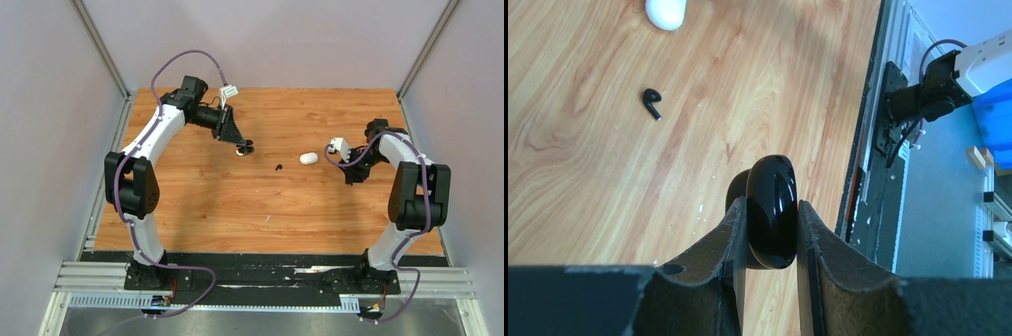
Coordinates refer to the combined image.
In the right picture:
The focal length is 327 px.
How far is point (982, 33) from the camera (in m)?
0.778
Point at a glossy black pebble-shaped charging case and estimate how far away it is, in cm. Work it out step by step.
Position in the image: (771, 225)
Endpoints: (770, 155), (774, 268)
Size in the image = sqrt((774 - 770)^2 + (268 - 155)^2) = 113 px
True size: about 5.0 cm
Depth = focal length * true size / size in the image = 327 * 5.0 / 113 = 14.5 cm
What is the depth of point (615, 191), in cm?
29.9
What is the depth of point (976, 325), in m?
0.031
